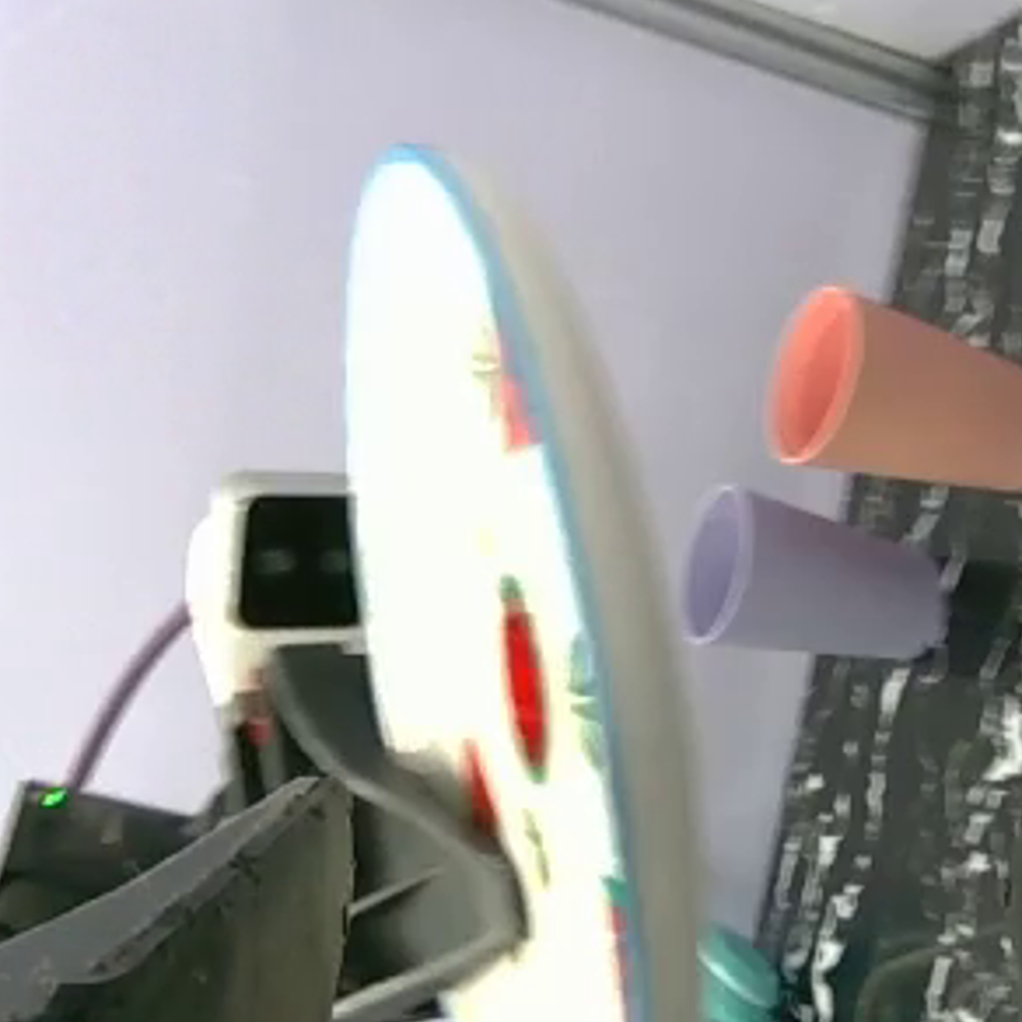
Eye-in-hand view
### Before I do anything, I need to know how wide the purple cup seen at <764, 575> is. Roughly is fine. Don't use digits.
Three inches.

